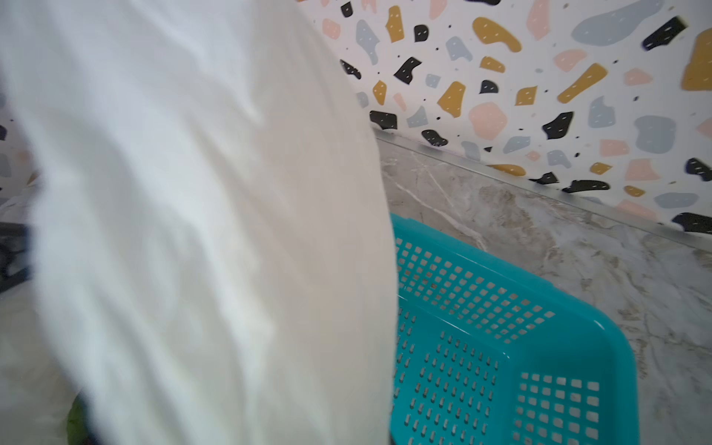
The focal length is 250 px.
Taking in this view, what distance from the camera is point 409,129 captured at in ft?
1.529

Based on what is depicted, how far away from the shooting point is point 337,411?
0.214 ft

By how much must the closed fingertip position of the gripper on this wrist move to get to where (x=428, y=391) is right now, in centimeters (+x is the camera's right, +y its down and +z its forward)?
(8.2, 11.8, 16.6)

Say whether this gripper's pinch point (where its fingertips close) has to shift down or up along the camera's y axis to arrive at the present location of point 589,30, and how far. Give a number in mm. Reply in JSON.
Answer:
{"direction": "up", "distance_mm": 245}

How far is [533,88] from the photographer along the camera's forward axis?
1.097 feet

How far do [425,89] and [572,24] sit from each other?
177mm

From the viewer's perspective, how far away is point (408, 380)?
265 mm

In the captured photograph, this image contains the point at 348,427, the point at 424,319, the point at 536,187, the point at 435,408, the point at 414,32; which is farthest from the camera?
the point at 536,187

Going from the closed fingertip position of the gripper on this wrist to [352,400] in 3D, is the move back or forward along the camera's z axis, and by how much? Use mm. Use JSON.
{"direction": "back", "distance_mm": 26}

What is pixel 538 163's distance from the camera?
0.406m

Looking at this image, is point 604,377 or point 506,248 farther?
point 506,248

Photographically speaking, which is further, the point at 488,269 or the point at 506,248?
the point at 506,248

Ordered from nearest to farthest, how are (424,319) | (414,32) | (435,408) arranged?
1. (435,408)
2. (424,319)
3. (414,32)

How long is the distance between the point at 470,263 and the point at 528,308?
68 millimetres

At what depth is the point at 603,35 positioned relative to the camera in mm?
270

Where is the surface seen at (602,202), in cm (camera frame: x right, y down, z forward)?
(41.1, -2.7, 40.4)

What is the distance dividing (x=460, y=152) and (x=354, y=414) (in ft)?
1.535

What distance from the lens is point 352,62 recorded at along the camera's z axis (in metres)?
0.418

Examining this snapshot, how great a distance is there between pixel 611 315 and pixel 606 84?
26.4 cm

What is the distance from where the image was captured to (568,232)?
1.189 feet

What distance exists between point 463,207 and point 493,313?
0.169 m

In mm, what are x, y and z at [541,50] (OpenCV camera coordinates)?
(232, -193, 302)

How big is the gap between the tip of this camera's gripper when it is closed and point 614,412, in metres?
0.220

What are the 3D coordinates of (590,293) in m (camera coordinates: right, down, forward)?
(0.310, 0.089, 0.321)

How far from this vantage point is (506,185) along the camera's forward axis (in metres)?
0.403

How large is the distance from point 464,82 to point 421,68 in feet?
0.222

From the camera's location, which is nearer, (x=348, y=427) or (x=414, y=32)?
(x=348, y=427)
